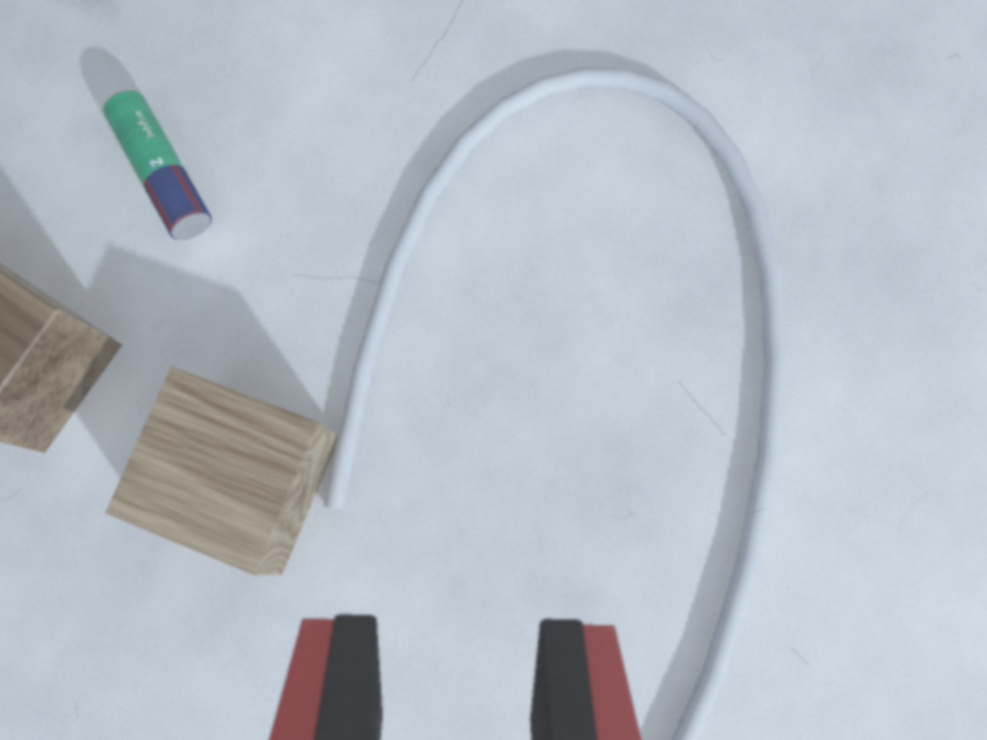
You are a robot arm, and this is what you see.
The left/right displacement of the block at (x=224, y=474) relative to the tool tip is 6.5 cm to the left.
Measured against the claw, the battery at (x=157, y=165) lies left.
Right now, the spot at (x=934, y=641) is 17.1 cm from the gripper tips.
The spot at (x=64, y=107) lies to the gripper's left.
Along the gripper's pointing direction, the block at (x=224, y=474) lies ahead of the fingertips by 9.7 cm.
